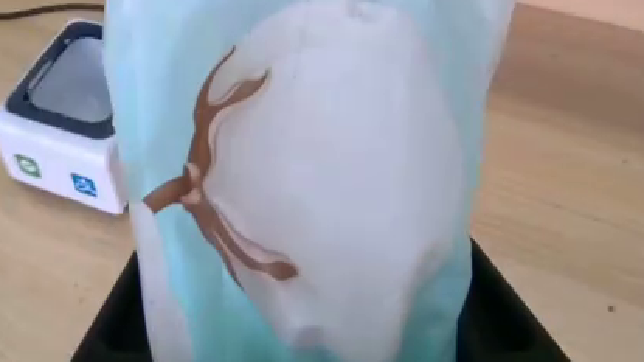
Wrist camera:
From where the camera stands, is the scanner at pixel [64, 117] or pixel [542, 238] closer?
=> The scanner at pixel [64, 117]
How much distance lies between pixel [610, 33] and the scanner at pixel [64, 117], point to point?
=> 48.2cm
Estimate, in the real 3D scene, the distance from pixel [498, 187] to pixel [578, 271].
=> 7.6cm
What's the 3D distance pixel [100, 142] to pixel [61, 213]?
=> 7.3cm
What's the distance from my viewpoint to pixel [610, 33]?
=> 51.1cm
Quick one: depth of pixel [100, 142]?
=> 29.1cm
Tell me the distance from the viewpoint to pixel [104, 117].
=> 30.7cm
